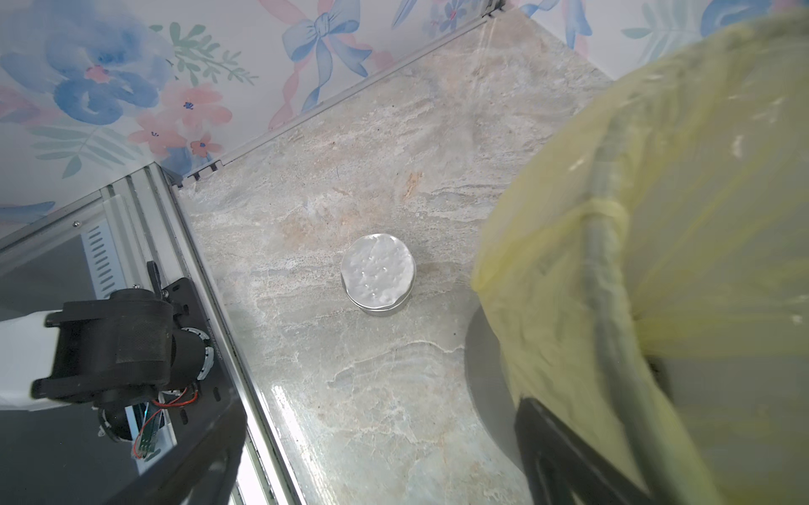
Input: How much distance separates the camera from the apparently emptied jar?
a: 31 centimetres
b: 66 centimetres
c: 7 centimetres
d: 15 centimetres
Output: a
Input: How far should the jaws open to grab the apparently emptied jar?
a: 8 centimetres
b: 23 centimetres
c: 14 centimetres
Output: a
